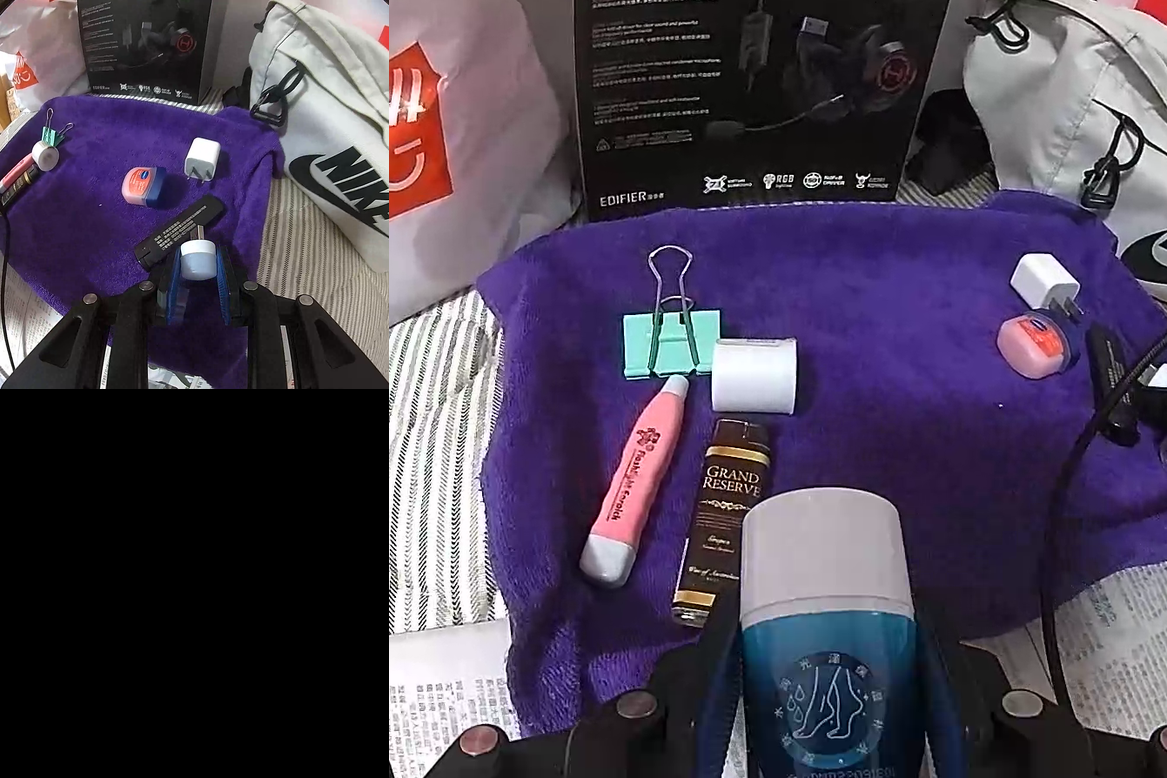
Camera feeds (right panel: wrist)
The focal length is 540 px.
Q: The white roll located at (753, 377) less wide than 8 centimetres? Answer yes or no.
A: yes
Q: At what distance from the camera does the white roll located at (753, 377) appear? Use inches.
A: roughly 7.6 inches
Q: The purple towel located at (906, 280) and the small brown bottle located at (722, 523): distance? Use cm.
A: roughly 17.8 centimetres
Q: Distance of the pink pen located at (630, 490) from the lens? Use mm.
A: roughly 173 millimetres
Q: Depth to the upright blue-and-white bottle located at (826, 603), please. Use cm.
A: roughly 9.3 centimetres
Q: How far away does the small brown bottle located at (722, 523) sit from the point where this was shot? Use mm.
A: roughly 174 millimetres
